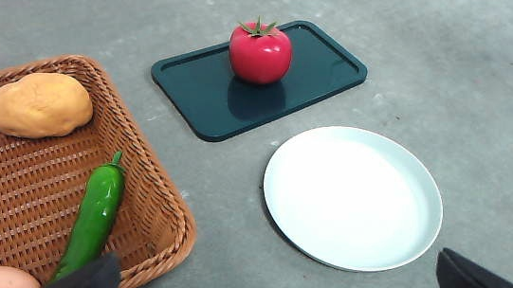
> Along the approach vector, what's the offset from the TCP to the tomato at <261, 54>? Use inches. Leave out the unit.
16.9
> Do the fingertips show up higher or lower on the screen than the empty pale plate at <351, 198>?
lower
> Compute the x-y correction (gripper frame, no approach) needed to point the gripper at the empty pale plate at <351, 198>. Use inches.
3.0 right and 5.1 down
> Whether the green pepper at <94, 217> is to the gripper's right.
no
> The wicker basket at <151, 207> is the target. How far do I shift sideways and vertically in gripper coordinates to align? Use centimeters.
11.7 left and 10.5 down
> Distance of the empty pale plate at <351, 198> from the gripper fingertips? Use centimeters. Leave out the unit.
34.8
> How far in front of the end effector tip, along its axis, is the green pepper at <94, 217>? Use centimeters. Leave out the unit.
22.9
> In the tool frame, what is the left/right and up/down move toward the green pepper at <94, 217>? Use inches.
6.4 left and 4.2 down
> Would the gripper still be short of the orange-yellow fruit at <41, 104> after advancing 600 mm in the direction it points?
no
